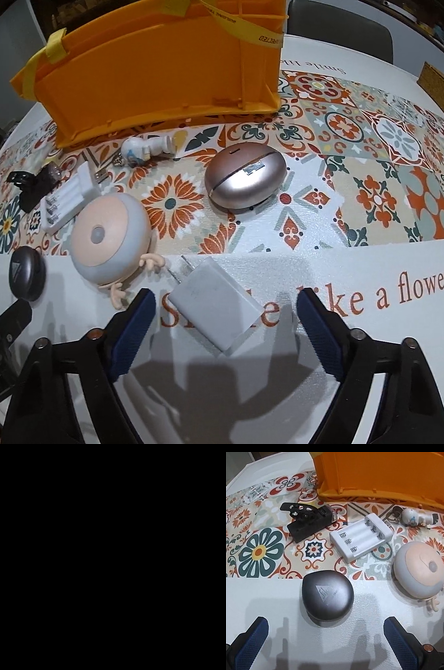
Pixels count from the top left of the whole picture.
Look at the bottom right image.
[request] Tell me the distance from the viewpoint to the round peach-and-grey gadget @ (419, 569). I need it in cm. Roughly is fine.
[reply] In this image, the depth of the round peach-and-grey gadget @ (419, 569) is roughly 13 cm.
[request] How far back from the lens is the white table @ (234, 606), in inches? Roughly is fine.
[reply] Measured from the camera, the white table @ (234, 606) is 7 in away.
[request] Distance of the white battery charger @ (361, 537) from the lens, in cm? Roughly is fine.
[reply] Along the camera's viewing axis, the white battery charger @ (361, 537) is 19 cm out.
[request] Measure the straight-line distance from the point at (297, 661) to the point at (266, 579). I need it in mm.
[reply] The real-world distance between the point at (297, 661) and the point at (266, 579) is approximately 117 mm.
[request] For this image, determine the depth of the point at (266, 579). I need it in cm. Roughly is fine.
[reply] In camera coordinates, the point at (266, 579) has a depth of 18 cm.
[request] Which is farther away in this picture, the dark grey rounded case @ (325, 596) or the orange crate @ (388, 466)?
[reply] Looking at the dark grey rounded case @ (325, 596) and the orange crate @ (388, 466), the one further back is the orange crate.
